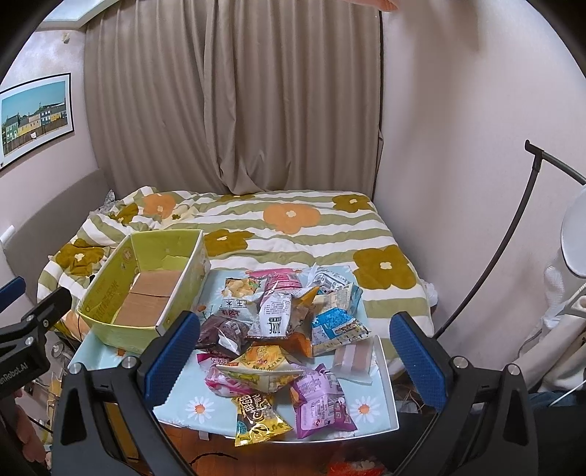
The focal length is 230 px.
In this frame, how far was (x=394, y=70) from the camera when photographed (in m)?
0.879

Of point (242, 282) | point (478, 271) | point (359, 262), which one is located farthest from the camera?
point (359, 262)

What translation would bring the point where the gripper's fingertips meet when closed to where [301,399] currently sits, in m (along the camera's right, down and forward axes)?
(0.010, 0.176, 0.138)

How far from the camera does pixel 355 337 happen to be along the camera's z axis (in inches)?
14.39

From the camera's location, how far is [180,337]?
0.092 m

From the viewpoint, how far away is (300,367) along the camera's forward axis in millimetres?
295

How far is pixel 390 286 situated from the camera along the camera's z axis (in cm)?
76.2

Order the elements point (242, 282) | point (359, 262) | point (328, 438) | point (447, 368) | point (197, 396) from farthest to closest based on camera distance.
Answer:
point (359, 262)
point (242, 282)
point (197, 396)
point (328, 438)
point (447, 368)

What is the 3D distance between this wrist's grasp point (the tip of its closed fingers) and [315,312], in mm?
277

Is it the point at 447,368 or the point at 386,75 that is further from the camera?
the point at 386,75

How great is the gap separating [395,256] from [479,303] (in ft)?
1.362

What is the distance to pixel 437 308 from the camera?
81.4 cm

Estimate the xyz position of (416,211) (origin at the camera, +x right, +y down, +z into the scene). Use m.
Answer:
(0.608, -0.191, 0.988)

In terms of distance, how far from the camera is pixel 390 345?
0.629m

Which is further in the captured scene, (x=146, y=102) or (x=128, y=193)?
(x=128, y=193)

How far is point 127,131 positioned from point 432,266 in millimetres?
2042

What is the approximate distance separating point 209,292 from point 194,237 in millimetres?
148

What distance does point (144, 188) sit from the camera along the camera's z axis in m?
1.231

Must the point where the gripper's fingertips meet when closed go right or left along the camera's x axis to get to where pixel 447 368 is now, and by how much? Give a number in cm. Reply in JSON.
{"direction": "right", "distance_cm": 5.9}

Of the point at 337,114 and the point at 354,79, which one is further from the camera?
the point at 337,114

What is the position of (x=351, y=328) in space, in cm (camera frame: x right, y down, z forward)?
(9.8, 13.6, 36.0)

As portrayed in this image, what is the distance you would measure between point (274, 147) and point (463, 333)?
4.686 ft

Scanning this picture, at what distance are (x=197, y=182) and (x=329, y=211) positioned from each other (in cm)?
99.4

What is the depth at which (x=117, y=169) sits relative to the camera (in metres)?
1.249

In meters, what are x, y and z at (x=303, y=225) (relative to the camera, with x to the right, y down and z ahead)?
(0.049, -0.122, 1.105)

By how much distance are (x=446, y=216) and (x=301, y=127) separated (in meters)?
1.031

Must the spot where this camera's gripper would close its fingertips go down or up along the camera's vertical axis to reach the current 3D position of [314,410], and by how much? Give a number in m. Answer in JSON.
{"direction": "down", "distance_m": 0.181}
